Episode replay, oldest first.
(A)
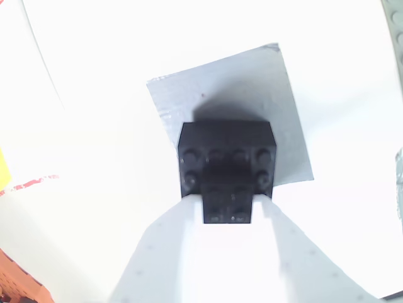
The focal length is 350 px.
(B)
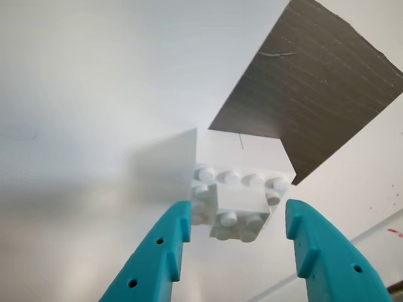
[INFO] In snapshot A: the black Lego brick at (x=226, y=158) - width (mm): 31
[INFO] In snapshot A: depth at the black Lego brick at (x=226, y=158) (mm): 111
